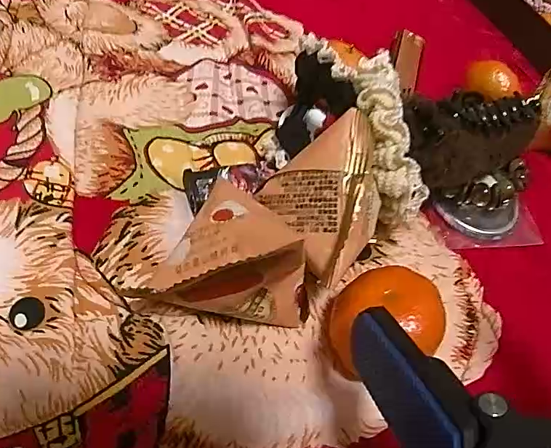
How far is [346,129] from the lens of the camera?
14.4 centimetres

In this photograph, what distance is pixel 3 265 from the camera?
13.1cm

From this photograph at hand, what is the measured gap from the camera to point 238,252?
0.12 m

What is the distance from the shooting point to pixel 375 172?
151 mm

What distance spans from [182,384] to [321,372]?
1.78 inches

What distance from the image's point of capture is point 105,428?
109mm

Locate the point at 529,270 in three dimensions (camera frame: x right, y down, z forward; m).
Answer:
(0.120, 0.024, 0.183)

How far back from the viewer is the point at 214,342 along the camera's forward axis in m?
0.14

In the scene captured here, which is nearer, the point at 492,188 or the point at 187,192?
the point at 187,192

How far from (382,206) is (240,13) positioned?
0.16 metres

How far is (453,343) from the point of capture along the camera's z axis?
0.15m

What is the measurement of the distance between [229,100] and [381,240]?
0.325 feet

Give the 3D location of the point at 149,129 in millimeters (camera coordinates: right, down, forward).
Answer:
(-53, -41, 182)

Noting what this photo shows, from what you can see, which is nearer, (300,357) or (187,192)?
(300,357)

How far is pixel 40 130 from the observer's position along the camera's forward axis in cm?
16.5

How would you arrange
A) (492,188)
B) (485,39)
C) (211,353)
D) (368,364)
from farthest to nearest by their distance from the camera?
(485,39) → (492,188) → (211,353) → (368,364)

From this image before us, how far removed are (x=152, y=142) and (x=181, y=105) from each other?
33 mm

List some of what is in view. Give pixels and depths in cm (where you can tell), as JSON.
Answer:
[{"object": "dark fuzzy hair clip", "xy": [475, 130], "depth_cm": 16.8}, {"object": "mandarin", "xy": [398, 312]}, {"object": "lace scrunchie", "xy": [387, 123]}]
